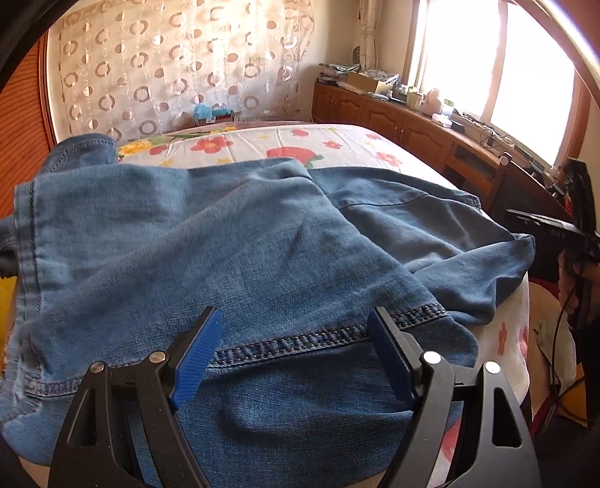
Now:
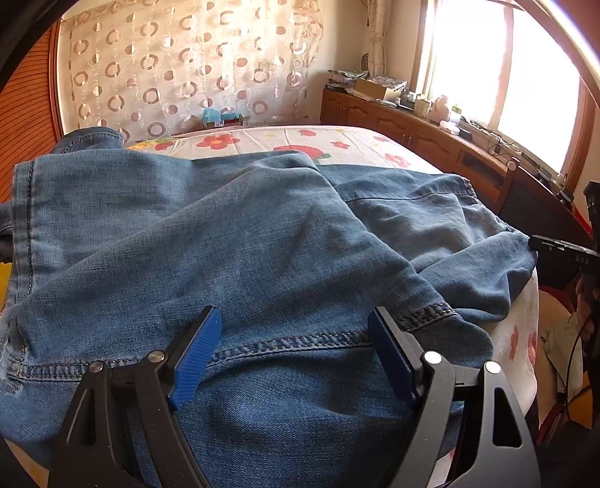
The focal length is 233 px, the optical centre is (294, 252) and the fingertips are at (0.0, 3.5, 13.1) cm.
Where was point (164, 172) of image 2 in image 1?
[162, 184]
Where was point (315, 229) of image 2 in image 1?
[310, 235]
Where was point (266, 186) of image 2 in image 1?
[262, 197]
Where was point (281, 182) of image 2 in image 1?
[276, 193]
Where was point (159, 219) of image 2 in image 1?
[162, 232]
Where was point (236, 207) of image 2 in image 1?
[234, 218]
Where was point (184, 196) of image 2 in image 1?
[183, 207]
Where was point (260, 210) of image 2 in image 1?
[257, 219]
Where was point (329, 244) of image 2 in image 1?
[324, 249]
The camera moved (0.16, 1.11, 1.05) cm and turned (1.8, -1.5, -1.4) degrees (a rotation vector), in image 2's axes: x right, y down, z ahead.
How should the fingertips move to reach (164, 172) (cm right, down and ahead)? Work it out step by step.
Match in image 1: (162, 184)
Lens distortion: too large to triangulate
Depth by eye ~ 15.7 cm
Right of the camera ~ -10.4 cm
Down from the camera ~ -6.4 cm
Offset = (right, down, depth) - fingertips = (-10.4, -6.4, 15.7) - (0.0, 3.5, 13.1) = (-10.4, -9.9, 2.6) cm
Between the fingers? no
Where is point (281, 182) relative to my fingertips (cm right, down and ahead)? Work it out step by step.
Match in image 1: (276, 193)
Lens distortion: small
Corrected for the turn = (276, 193) rotated by (-1.8, 1.5, 1.4) degrees = (284, 200)
Shift in y = 200 - 182 = 18 px
Pixels from centre = 200 - 252 = -52 px
Depth = (focal length * move down - pixels from centre * move ahead) / shift = (233 * 1.11 - (-52) * 1.05) / 18 = (258.63 - (-54.6)) / 18 = 313.23 / 18 = 17.4 cm
Right of the camera ~ -1.0 cm
Down from the camera ~ -5.4 cm
Offset = (right, down, depth) - fingertips = (-1.0, -5.4, 17.4) - (0.0, 3.5, 13.1) = (-1.0, -8.9, 4.3) cm
Between the fingers? no
